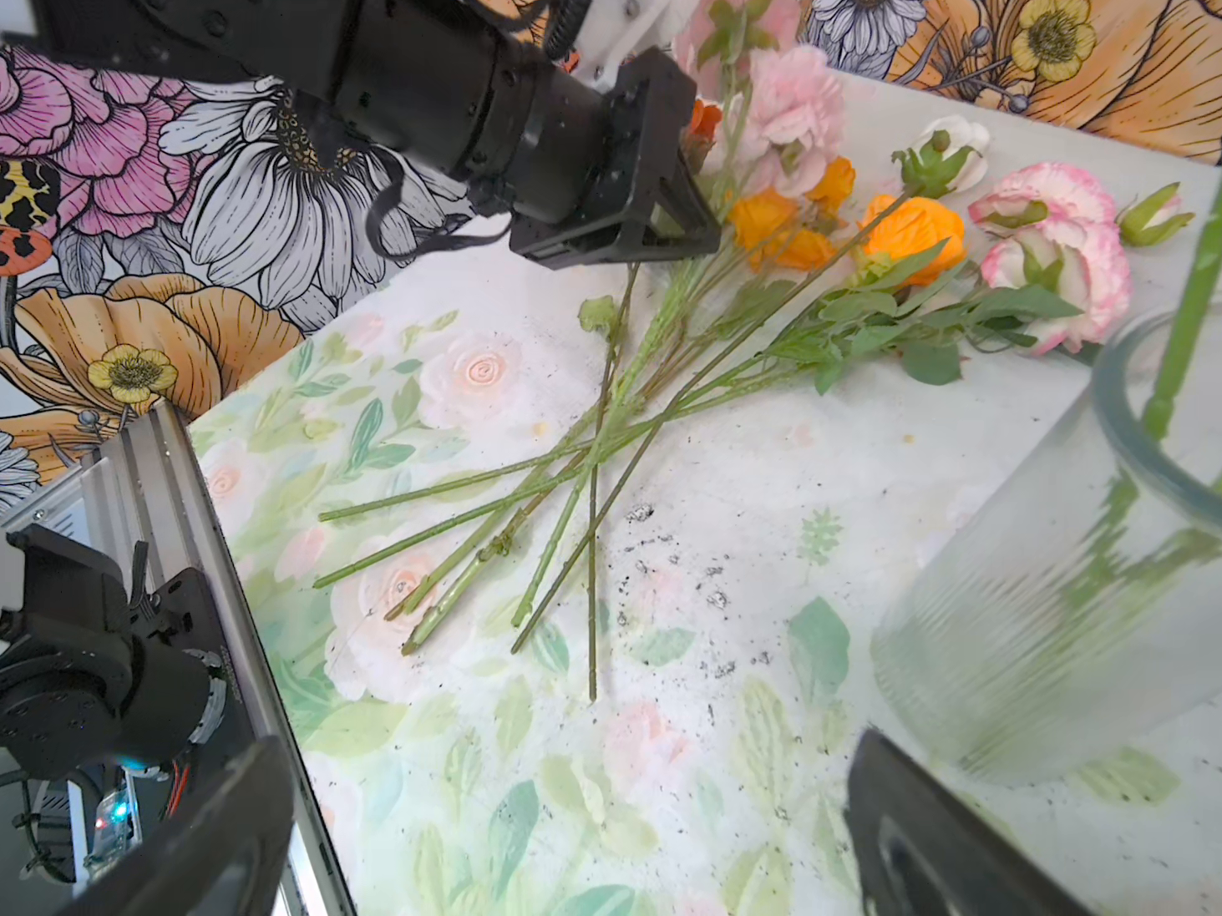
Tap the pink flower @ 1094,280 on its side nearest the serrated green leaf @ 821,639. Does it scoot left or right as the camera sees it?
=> right
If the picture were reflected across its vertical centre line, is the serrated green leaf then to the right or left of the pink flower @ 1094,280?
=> right
